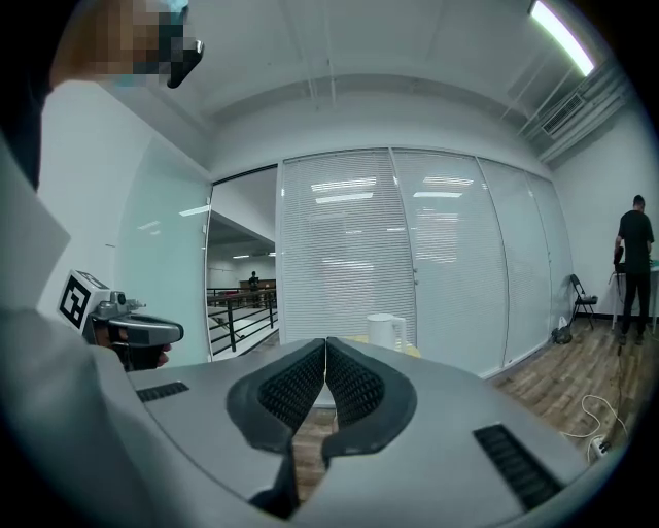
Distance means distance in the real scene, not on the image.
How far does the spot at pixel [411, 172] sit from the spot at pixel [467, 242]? Around 84.9 centimetres.
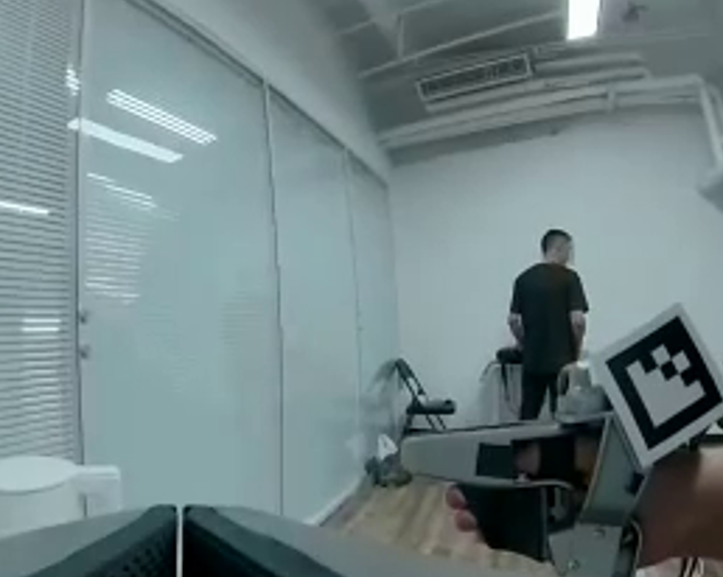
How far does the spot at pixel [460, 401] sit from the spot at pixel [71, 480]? Around 384.8 centimetres.
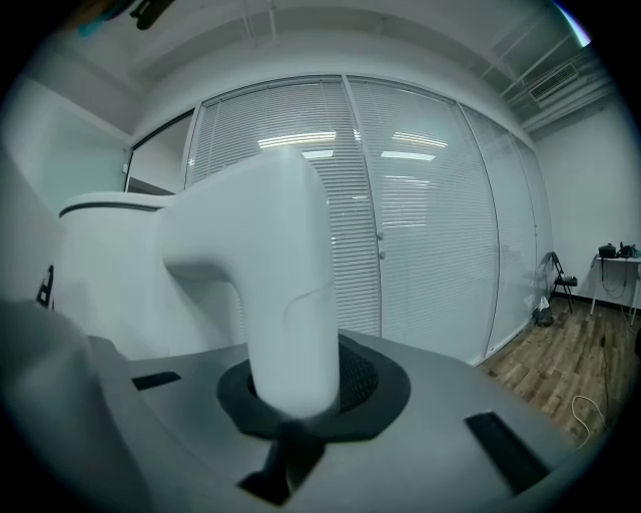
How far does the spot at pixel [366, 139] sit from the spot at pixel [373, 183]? Around 29.2 centimetres.
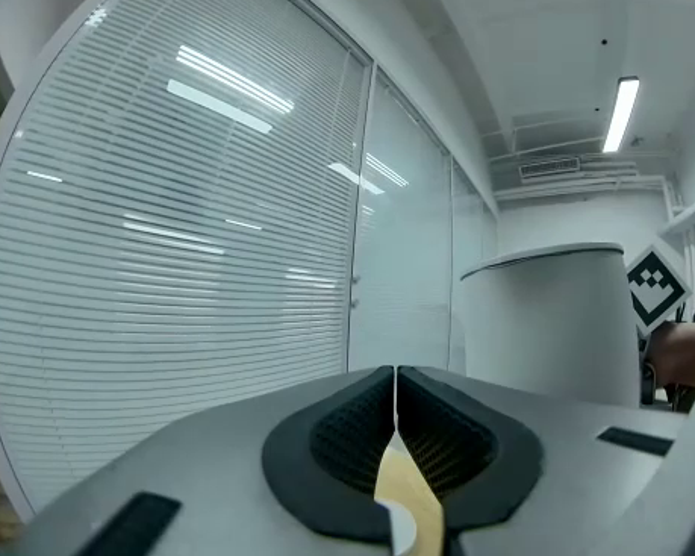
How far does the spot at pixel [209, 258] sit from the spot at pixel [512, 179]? Around 420.7 centimetres.
